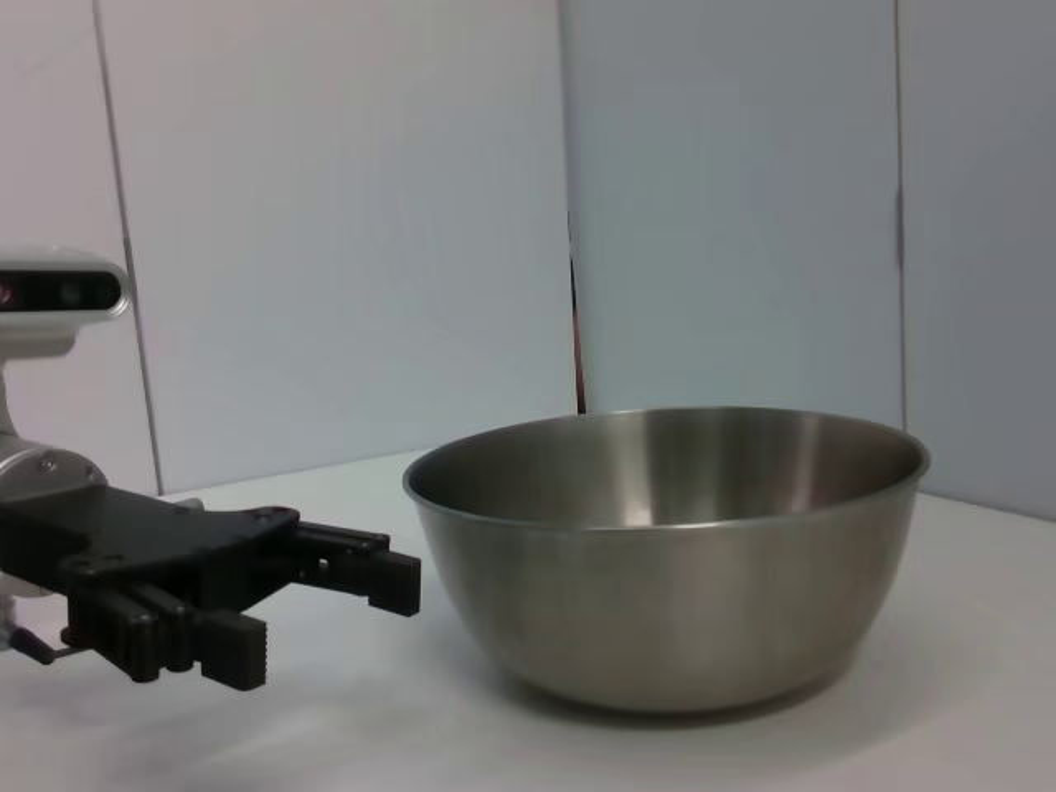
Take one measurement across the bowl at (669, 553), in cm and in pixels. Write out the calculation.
Real span ≈ 17.7 cm
Opposite edges: (434, 560), (900, 560)
Span in pixels = 900 − 434 = 466 px
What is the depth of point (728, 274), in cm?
79.9
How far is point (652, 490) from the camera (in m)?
0.518
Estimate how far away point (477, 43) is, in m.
0.901
